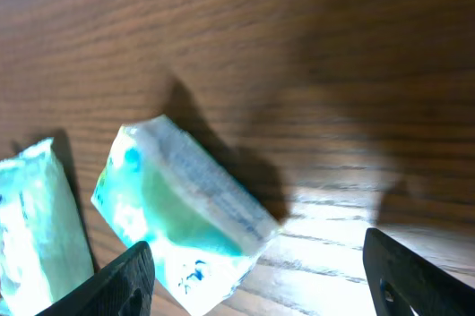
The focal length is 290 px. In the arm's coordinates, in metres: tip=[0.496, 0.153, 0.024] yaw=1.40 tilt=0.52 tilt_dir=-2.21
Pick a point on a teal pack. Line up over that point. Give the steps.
Teal pack: pixel (171, 202)
Where the gripper would land: (268, 239)
Gap right in the picture: about -0.034 m
Gap up in the picture: about 0.013 m
Picture right, in the arm's axes = (cos(yaw), sin(yaw)) = (cos(1.40), sin(1.40)) = (0.170, 0.985)
Picture up, in the arm's axes = (-sin(yaw), cos(yaw)) = (-0.985, 0.170)
Move = gap right * picture right + gap up * picture up = -0.034 * (0.170, 0.985) + 0.013 * (-0.985, 0.170) = (-0.019, -0.031) m
Goal = tip + move = (0.496, 0.153) + (-0.019, -0.031) = (0.477, 0.122) m
Length of the move = sqrt((-0.019)^2 + (-0.031)^2) = 0.036 m
Lined up to begin with (within 0.02 m)? 0.036 >= 0.02, so no
